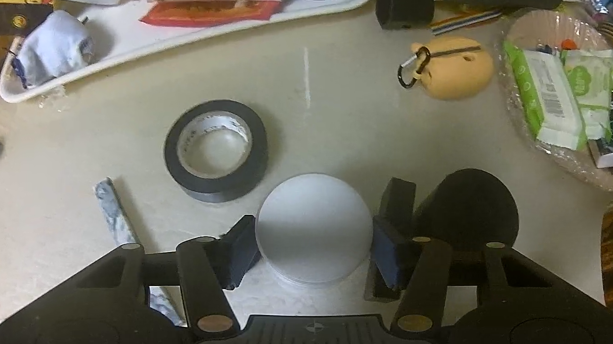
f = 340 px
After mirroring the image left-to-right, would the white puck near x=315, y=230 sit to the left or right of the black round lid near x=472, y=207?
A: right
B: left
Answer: A
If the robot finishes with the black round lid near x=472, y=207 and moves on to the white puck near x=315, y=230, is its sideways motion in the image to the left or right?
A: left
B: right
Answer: A
